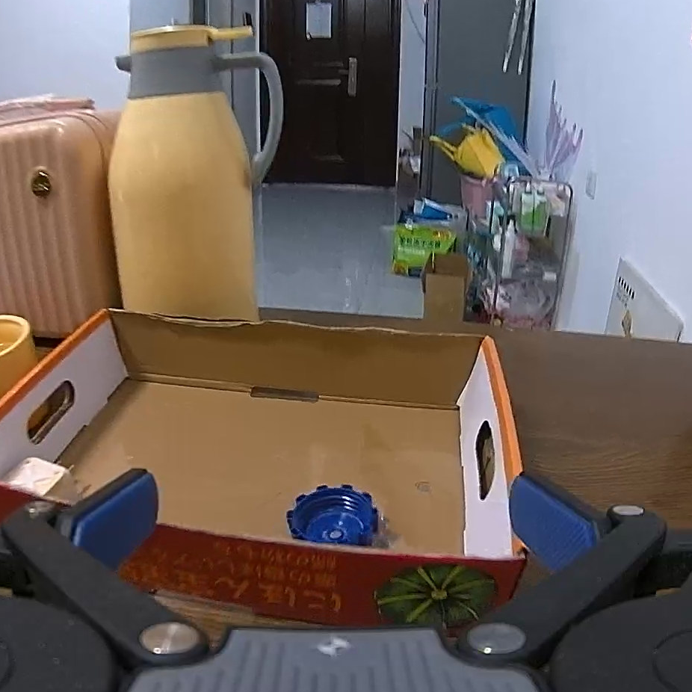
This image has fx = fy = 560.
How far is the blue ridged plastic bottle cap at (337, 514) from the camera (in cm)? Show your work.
True span ≈ 5.6 cm
Edges: (288, 511), (381, 518)
Span in the image = √((381 - 288)² + (518 - 511)²) = 93 px
Depth = focal length × true span / span in the image = 560 × 5.6 / 93 = 33.7 cm
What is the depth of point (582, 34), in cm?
166.7
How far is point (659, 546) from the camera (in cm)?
7.7
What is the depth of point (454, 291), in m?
2.154
